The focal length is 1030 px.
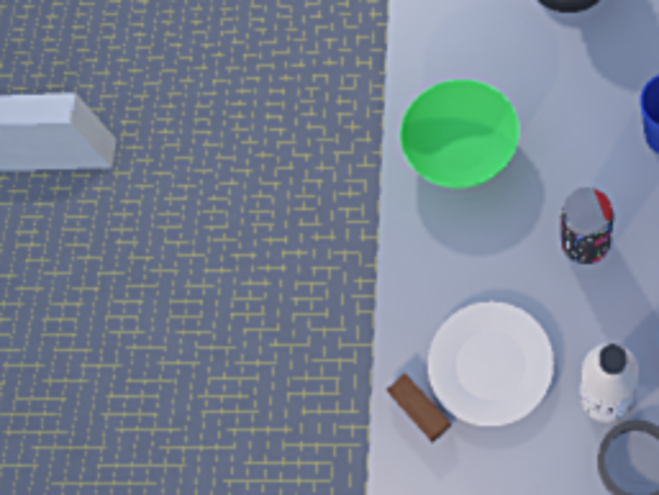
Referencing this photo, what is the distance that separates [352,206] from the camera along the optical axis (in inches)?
89.94

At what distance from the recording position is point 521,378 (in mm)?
1263

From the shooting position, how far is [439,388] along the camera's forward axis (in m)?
1.27

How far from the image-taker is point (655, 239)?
129.1cm

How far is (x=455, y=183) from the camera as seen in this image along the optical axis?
4.445 ft

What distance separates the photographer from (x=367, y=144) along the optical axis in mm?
2331
